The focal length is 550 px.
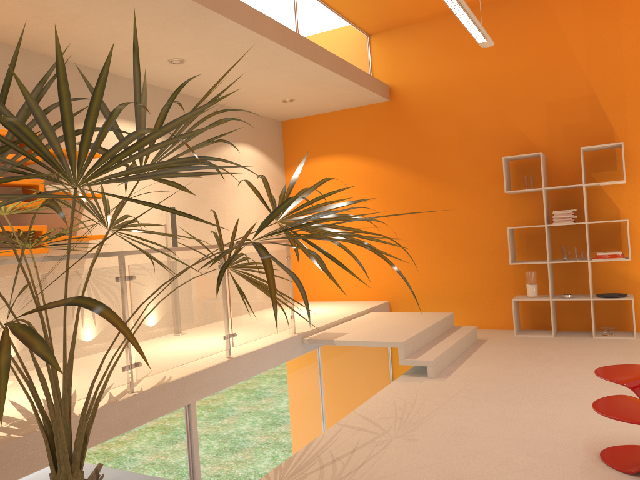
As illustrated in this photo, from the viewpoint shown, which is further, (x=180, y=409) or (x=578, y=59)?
(x=578, y=59)

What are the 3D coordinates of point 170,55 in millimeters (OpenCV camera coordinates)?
(-1325, -1637, 4928)

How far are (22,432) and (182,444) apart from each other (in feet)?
3.99

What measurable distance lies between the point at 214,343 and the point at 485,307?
3.76 metres

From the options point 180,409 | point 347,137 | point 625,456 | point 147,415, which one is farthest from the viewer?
point 347,137

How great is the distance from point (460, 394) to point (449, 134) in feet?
12.0

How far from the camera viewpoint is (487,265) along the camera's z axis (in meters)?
6.66

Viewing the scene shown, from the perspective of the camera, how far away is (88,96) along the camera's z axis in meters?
5.04

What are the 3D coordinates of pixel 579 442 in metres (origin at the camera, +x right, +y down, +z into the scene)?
(1.46, 1.14, 3.12)

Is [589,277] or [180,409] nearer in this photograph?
[180,409]

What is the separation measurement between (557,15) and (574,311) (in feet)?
10.9

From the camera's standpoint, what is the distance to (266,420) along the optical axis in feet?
15.6

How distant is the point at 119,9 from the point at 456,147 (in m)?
4.26

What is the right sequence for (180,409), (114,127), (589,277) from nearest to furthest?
(114,127)
(180,409)
(589,277)

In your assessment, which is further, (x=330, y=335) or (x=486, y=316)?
(x=486, y=316)

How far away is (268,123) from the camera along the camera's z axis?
25.1 feet

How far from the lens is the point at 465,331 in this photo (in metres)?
5.86

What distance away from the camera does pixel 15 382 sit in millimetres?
2817

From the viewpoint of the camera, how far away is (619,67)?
593 cm

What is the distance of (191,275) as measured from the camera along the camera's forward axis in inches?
158

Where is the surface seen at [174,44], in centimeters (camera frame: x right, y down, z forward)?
(-122, -164, 464)

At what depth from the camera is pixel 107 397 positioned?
343cm

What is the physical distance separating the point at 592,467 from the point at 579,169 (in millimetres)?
4155
